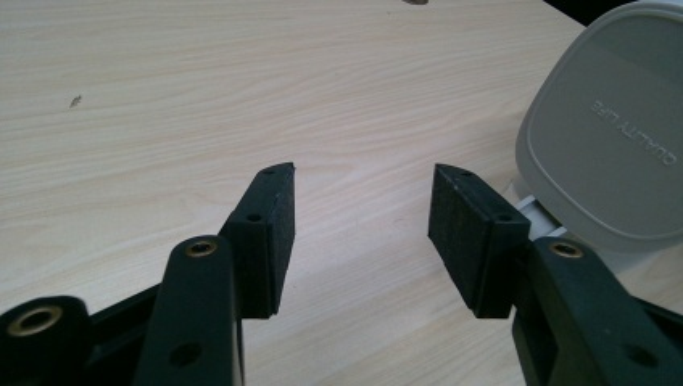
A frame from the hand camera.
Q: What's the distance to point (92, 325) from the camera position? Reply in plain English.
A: Point (92, 325) is at a depth of 6.1cm.
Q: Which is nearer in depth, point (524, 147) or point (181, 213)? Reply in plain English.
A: Out of point (524, 147) and point (181, 213), closest to the camera is point (524, 147).
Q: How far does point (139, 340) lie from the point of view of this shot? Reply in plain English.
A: The range from the camera to point (139, 340) is 6.3cm.
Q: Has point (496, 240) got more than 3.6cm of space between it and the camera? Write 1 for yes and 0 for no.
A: 1
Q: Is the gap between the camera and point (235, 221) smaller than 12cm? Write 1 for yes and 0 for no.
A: 1
